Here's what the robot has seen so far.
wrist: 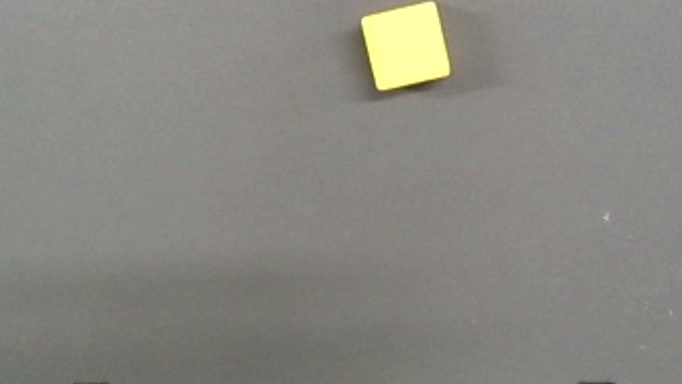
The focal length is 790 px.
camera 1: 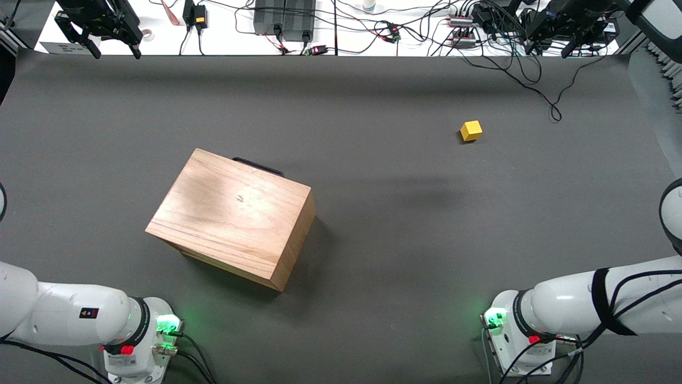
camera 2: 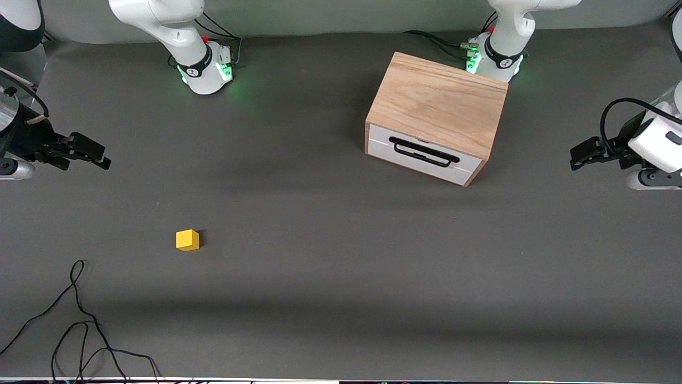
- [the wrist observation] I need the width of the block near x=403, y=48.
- About 5.5 cm, judging by the image.
